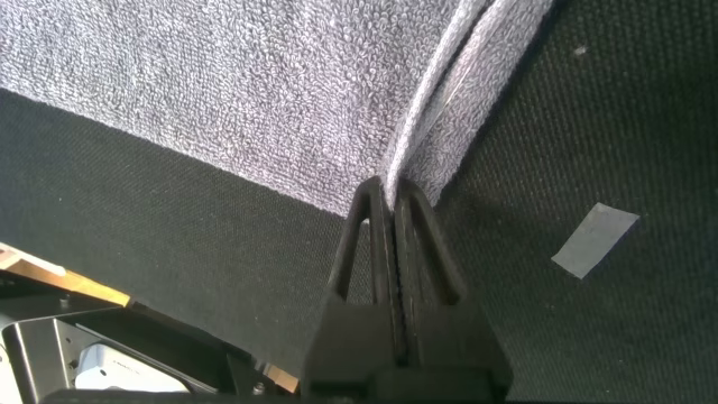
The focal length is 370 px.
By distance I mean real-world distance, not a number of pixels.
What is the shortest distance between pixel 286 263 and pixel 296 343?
6.5 centimetres

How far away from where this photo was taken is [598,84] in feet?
0.334

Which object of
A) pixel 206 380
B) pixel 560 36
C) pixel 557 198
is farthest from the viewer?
pixel 206 380

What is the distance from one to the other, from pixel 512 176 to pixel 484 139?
0.055ft

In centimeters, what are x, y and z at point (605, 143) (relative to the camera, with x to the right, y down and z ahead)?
(7.5, -1.9, 10.9)

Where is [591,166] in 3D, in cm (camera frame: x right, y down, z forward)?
(7.4, -1.2, 11.4)

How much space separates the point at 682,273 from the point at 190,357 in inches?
14.49

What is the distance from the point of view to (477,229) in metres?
0.139

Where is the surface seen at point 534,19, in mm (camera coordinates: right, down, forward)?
(48, -50, 97)

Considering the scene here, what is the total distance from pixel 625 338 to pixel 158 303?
0.865ft

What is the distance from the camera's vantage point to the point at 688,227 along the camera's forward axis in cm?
11.4

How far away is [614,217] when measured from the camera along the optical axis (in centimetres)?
12.0

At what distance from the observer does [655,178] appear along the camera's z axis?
0.109 meters

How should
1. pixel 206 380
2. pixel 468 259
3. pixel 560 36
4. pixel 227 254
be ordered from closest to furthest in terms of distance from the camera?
pixel 560 36 < pixel 468 259 < pixel 227 254 < pixel 206 380

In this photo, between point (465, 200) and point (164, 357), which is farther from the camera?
point (164, 357)

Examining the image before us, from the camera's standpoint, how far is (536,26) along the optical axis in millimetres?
98

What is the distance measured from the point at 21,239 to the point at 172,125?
0.207 metres

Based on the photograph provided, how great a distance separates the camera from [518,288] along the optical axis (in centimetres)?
14.6

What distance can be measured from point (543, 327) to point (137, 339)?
1.167ft

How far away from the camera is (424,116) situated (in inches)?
4.54

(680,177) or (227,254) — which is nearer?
(680,177)

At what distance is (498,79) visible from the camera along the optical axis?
10.7cm

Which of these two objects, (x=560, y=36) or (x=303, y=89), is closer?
(x=560, y=36)
